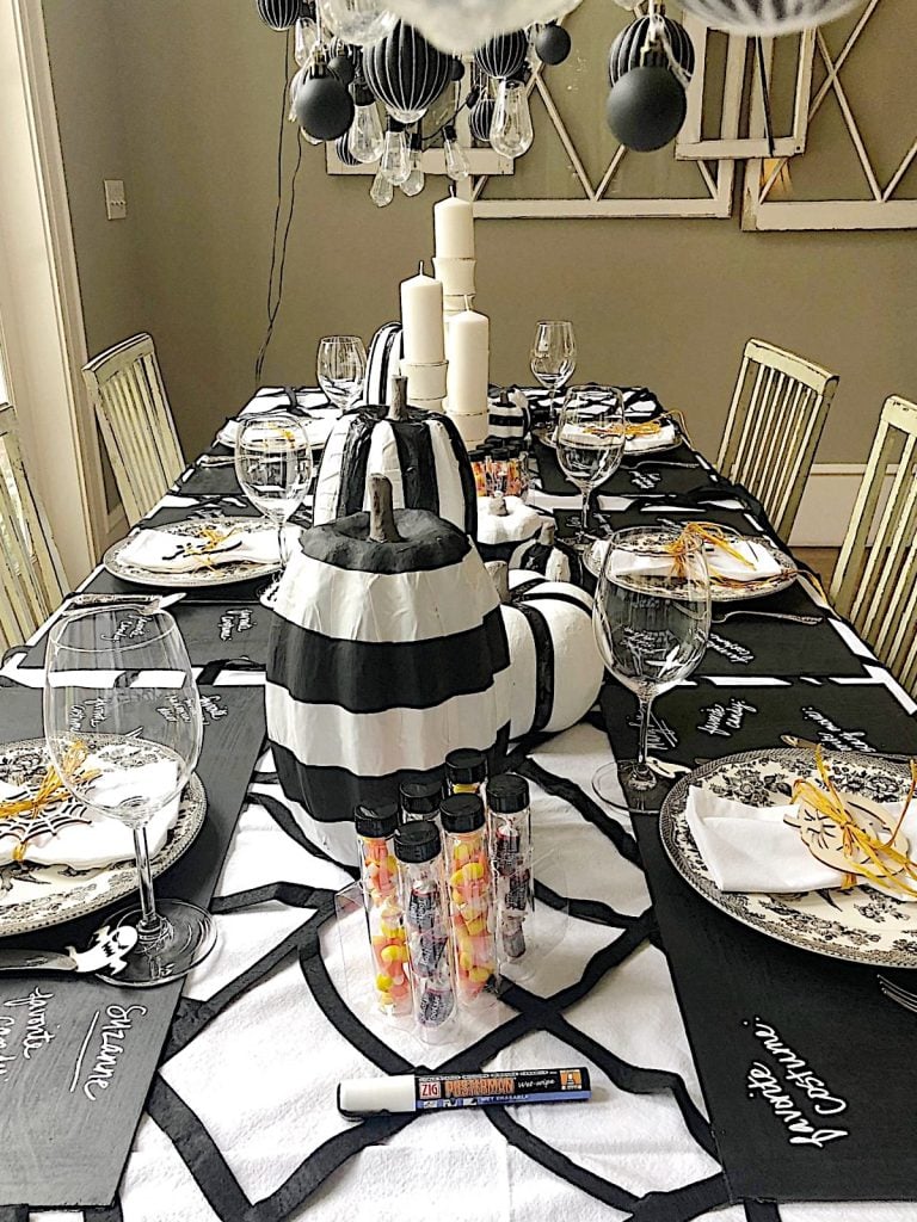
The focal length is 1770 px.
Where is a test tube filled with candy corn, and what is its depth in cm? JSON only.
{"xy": [383, 908], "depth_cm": 107.5}
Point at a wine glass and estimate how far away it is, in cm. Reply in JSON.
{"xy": [131, 759], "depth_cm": 109.0}
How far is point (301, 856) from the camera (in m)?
1.239
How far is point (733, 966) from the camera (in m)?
1.108
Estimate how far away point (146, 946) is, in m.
1.131
